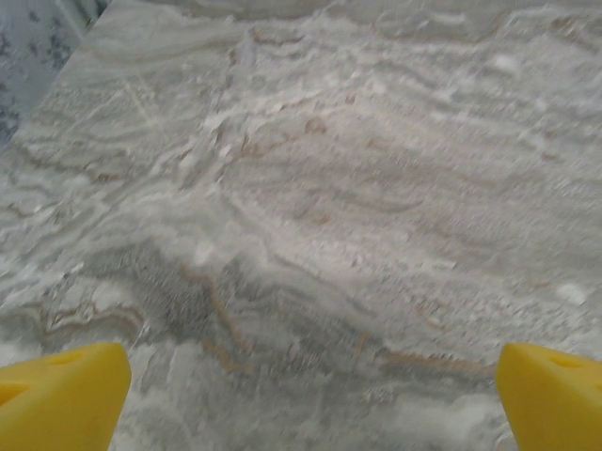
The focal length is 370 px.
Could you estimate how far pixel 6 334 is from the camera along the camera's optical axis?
0.188 m

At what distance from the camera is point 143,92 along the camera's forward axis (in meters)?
0.292

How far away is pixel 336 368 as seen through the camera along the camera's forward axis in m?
0.158

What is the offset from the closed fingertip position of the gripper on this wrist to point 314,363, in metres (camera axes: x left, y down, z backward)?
(-0.003, 0.025, -0.067)

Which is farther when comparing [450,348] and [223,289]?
[223,289]

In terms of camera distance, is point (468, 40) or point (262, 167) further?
point (468, 40)

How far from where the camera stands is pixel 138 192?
23.1cm

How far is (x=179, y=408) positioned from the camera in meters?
0.157

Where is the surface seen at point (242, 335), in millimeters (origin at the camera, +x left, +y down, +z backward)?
(29, 51, -171)

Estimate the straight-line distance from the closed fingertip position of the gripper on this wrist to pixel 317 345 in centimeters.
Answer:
7.4

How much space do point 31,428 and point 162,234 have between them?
0.154 metres

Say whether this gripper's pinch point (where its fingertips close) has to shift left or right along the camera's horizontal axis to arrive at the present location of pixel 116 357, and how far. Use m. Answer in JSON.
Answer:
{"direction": "left", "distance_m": 0.048}

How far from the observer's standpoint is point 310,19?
0.321m

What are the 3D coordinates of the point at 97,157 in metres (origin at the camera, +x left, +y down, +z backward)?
(0.145, -0.048, -0.255)

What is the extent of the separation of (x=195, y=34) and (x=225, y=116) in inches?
4.98

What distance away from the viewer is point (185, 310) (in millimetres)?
182

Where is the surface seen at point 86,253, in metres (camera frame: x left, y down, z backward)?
(0.126, 0.016, -0.210)

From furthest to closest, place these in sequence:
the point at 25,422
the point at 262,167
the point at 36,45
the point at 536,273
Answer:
the point at 36,45 → the point at 262,167 → the point at 536,273 → the point at 25,422

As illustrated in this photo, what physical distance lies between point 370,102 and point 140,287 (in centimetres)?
18.3

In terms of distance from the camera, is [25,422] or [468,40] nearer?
[25,422]

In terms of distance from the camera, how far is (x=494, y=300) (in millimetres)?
165

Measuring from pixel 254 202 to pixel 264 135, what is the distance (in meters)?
0.055

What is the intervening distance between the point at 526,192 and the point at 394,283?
8.9 cm

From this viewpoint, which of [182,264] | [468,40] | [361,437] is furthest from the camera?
[468,40]

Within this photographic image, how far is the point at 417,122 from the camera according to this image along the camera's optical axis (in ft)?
0.765

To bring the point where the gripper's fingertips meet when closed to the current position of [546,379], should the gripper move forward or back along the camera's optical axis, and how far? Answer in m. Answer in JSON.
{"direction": "back", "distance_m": 0.018}

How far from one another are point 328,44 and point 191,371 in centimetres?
25.7
